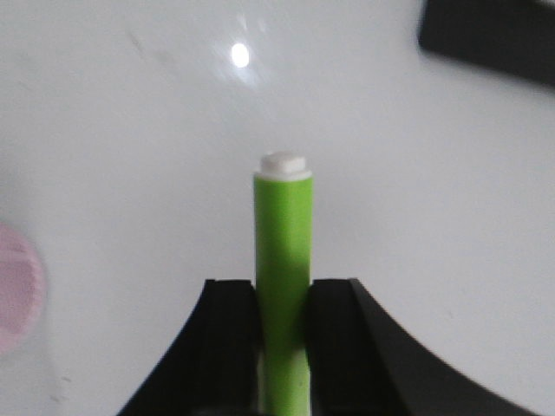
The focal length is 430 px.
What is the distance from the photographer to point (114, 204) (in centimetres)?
26.7

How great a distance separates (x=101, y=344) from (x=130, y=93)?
156 mm

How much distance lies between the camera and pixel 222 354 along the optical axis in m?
0.085

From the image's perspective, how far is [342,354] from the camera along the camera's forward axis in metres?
0.087

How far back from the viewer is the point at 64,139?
275mm

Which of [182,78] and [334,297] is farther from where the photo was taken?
[182,78]

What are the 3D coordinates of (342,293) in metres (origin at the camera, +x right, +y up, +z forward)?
(0.017, -0.024, 0.108)

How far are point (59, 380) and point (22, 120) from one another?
16.3 cm

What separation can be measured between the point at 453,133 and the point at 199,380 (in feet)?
0.783

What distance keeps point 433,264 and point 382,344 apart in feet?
0.610

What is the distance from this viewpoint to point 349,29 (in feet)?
0.917

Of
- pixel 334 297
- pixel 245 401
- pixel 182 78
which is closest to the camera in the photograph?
pixel 245 401

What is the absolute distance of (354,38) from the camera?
0.279 m

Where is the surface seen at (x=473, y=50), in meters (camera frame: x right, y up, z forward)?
(0.126, 0.093, 0.273)

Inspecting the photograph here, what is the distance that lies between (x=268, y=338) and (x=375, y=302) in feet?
0.093

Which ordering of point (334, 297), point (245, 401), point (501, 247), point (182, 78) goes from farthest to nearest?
point (182, 78) > point (501, 247) > point (334, 297) > point (245, 401)

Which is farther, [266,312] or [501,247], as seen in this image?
[501,247]

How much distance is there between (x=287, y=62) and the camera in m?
0.278

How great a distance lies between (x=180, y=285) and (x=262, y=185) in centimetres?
17.6

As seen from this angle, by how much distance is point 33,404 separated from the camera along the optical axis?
0.810 ft

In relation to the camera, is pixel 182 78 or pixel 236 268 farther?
pixel 182 78

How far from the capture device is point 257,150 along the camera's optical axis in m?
0.270

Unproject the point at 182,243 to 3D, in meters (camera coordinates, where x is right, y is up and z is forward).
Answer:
(-0.056, -0.028, 0.262)
